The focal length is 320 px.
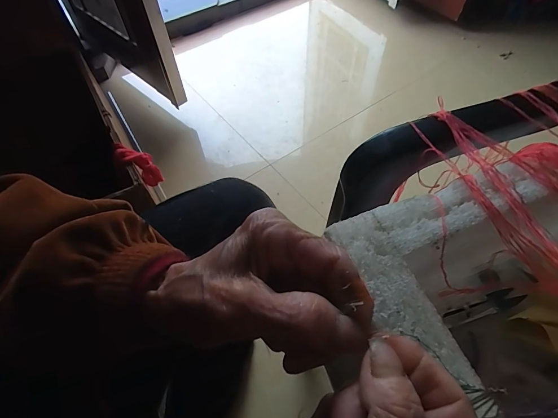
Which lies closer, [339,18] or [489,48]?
[489,48]

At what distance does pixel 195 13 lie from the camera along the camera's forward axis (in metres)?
1.342

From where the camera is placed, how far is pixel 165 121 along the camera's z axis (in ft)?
3.481

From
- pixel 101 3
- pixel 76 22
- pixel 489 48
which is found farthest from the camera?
pixel 489 48

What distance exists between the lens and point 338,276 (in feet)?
0.478

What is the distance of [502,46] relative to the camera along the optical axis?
1.230m

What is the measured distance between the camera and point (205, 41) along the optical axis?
4.602 ft

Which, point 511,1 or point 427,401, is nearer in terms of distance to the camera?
point 427,401

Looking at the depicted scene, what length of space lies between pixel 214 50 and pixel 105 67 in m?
0.516

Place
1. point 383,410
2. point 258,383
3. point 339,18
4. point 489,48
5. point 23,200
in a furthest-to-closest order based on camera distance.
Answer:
point 339,18, point 489,48, point 258,383, point 23,200, point 383,410

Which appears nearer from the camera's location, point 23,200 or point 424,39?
point 23,200

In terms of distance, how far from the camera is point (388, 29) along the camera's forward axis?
1376mm

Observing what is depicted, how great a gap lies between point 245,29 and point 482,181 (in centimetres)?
149.0

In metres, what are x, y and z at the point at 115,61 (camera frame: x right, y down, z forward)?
(-0.570, -0.515, 1.106)

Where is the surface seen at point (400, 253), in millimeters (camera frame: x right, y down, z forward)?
(74, 27, 192)

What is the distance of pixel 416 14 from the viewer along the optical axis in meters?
1.318

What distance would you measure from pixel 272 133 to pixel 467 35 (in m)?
0.938

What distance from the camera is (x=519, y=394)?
266 mm

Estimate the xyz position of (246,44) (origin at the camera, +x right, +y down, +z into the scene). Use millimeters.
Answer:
(-152, -781, 1503)

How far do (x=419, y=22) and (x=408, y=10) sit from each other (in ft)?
0.218

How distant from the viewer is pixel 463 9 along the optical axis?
126.6 cm

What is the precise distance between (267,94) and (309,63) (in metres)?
0.726

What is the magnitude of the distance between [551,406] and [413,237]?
0.674ft
